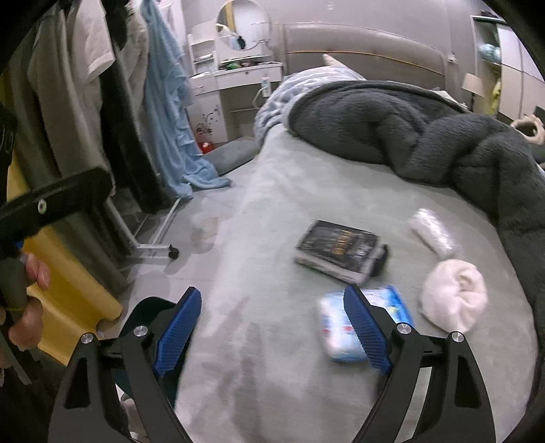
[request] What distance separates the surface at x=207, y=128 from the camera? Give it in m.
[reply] The depth is 1.480 meters.
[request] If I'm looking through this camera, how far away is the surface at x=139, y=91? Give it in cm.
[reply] It's roughly 65.0 centimeters from the lens.
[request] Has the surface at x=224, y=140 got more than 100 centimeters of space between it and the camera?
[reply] yes
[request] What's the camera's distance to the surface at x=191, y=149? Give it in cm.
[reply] 119.9 centimeters from the camera.
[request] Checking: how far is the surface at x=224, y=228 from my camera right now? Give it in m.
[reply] Roughly 0.933 meters from the viewpoint.
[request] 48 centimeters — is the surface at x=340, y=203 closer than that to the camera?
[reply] yes
